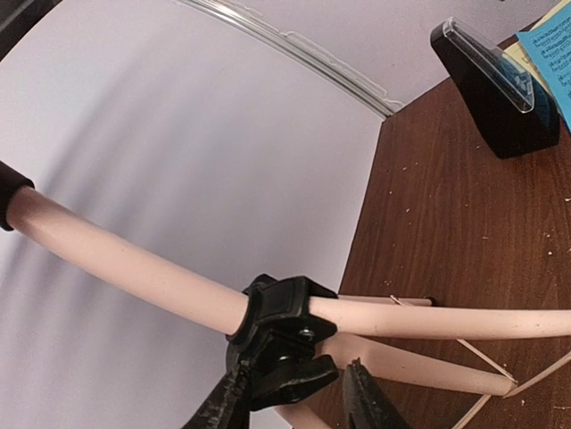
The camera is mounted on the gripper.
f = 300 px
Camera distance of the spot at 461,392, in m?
0.268
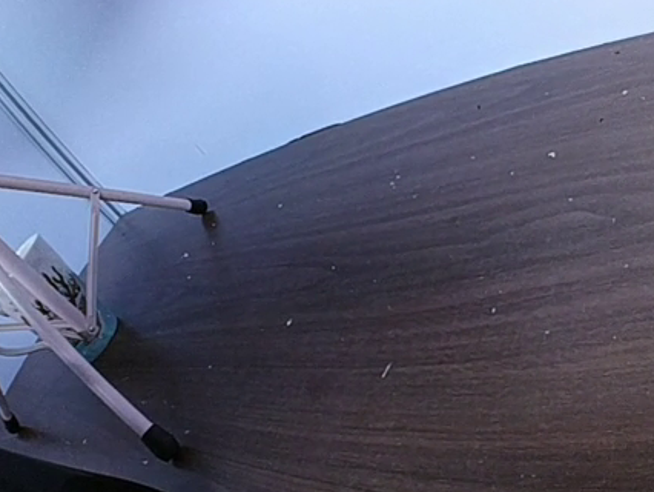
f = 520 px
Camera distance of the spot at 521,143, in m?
0.369
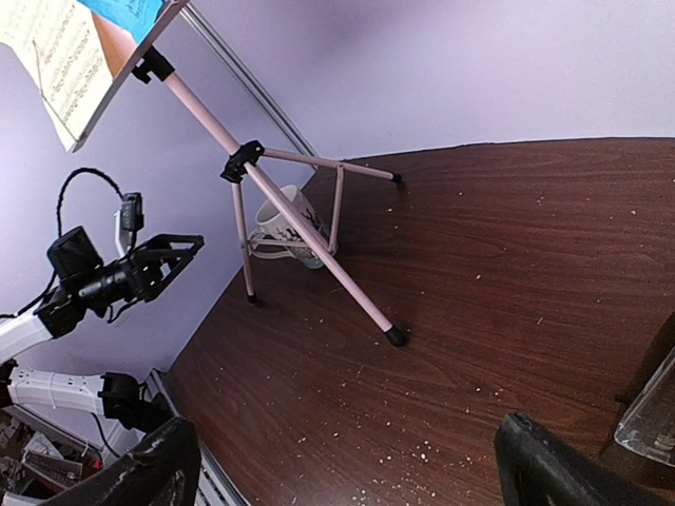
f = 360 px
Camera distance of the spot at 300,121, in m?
0.916
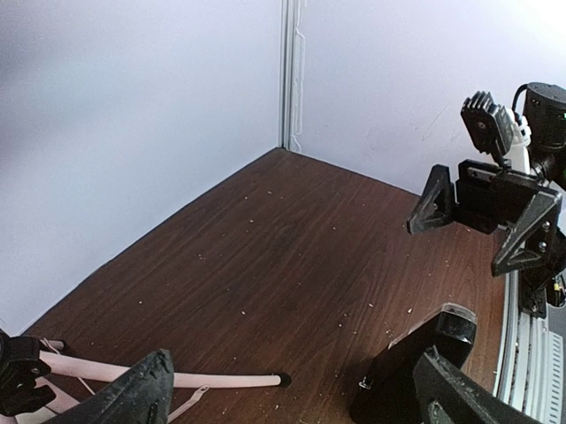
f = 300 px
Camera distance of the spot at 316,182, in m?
0.748
